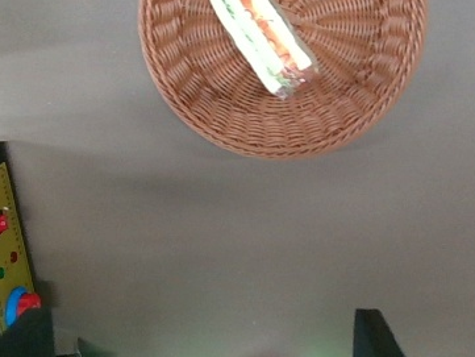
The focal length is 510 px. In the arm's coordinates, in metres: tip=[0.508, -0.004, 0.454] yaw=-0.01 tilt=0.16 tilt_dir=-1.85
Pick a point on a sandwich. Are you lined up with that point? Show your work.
Sandwich: pixel (261, 32)
Where the gripper would land: (248, 77)
Offset right in the picture ≈ 0.014 m
Offset up in the picture ≈ 0.057 m
Picture right, in the arm's axes = (cos(yaw), sin(yaw)) = (cos(-0.01), sin(-0.01)) = (1.000, -0.010)
Picture up, in the arm's axes = (-sin(yaw), cos(yaw)) = (0.010, 1.000)
Move = offset right * picture right + offset up * picture up = 0.014 * (1.000, -0.010) + 0.057 * (0.010, 1.000) = (0.015, 0.057) m
Goal = tip + move = (0.508, -0.004) + (0.015, 0.057) = (0.523, 0.053) m
Distance to move = sqrt(0.015^2 + 0.057^2) = 0.059 m
Lined up (within 0.02 m)? 0.059 >= 0.02, so no
